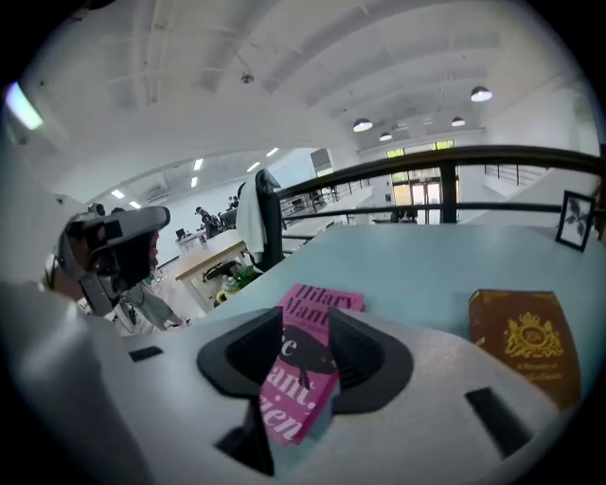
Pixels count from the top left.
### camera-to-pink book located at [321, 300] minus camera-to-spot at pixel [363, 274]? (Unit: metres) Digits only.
-0.08

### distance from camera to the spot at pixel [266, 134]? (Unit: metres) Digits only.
2.94

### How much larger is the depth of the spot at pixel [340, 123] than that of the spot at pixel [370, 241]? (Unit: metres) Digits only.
4.34

